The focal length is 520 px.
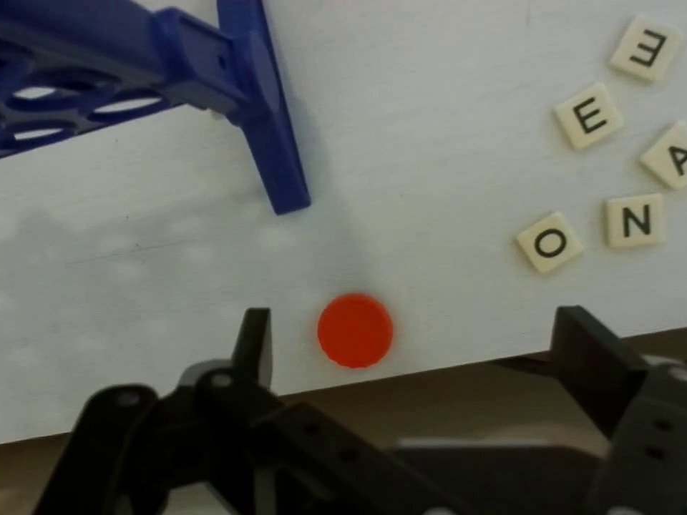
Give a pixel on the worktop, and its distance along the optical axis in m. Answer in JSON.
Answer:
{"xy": [428, 158], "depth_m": 0.212}

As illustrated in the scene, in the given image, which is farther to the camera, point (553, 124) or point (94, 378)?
point (94, 378)

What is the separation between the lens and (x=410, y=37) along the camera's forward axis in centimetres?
20.5

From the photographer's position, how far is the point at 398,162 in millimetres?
213

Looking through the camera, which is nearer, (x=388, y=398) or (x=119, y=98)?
(x=119, y=98)

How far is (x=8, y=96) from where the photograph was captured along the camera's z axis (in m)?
0.119

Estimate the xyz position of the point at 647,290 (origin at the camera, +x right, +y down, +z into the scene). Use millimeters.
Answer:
(118, 13, 211)

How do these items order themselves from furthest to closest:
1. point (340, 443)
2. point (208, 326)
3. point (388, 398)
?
point (388, 398), point (208, 326), point (340, 443)

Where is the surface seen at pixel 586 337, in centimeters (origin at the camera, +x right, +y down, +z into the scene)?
(6.4, 2.1, 14.2)

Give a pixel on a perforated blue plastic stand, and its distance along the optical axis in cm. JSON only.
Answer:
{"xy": [278, 151], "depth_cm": 20.3}

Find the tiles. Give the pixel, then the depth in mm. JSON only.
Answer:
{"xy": [678, 156], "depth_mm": 199}

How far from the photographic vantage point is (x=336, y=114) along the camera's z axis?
0.699ft

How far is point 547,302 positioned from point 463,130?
77 mm

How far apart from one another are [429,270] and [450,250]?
1.2 cm

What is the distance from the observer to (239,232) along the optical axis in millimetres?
226

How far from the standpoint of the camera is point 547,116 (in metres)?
0.204

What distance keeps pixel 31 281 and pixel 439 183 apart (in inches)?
7.64

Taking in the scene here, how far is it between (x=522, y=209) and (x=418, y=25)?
8.2cm

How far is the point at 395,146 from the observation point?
212 mm

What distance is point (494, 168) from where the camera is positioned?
8.24 inches
